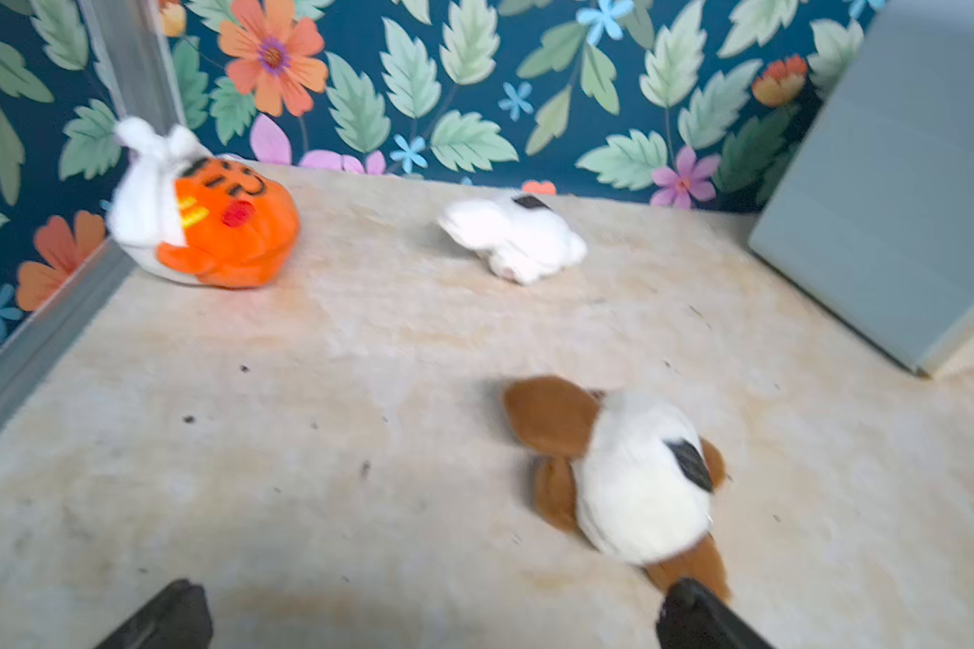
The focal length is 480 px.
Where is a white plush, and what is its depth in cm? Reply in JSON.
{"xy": [512, 236], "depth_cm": 29.9}
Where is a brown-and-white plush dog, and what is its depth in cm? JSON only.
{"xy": [634, 479], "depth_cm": 17.9}
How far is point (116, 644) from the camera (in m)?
0.070
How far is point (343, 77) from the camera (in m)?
0.403
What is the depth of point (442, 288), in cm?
31.0
